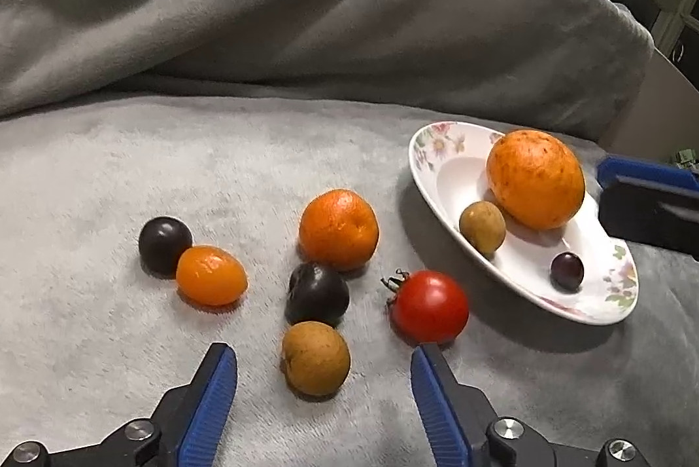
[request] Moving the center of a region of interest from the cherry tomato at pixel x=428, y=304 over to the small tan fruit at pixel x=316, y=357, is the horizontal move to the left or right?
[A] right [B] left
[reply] B
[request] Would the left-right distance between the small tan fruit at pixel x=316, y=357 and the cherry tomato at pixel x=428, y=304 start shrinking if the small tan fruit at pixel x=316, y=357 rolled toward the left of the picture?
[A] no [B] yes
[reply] A
